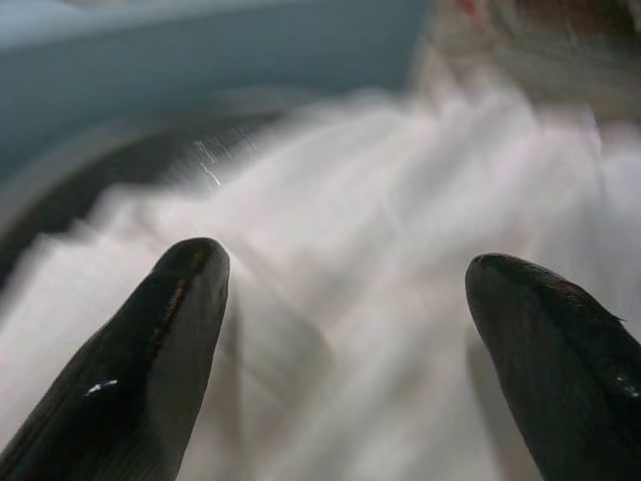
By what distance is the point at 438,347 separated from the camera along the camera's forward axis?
0.109 meters

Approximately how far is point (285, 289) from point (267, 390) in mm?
29

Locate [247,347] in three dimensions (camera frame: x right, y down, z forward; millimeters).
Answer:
(-19, 27, 103)

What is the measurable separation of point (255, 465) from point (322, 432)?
0.017m

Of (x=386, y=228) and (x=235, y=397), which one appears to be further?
(x=386, y=228)

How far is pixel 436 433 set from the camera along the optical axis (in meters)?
0.099

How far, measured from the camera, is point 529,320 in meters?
0.076

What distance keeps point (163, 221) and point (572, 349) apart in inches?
4.91

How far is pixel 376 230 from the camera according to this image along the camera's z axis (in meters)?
0.131

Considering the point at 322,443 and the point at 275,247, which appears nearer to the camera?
the point at 322,443

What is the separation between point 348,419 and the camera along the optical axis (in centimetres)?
9.8

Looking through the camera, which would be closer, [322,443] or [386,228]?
[322,443]

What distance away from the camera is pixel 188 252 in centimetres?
8.8

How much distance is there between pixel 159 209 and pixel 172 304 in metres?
0.089

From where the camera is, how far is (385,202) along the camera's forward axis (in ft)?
0.458

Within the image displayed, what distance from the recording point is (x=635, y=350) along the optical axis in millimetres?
62

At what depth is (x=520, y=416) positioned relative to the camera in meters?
0.079

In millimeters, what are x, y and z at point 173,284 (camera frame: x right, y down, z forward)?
(-28, 8, 74)

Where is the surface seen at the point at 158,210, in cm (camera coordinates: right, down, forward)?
(-6.1, -1.2, 14.9)

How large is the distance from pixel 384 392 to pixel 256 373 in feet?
0.106

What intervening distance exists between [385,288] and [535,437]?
5.4 cm
